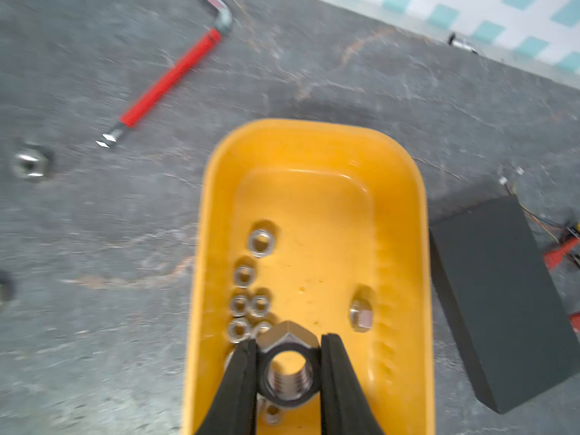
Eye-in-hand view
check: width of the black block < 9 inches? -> Yes
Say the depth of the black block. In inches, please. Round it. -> 9
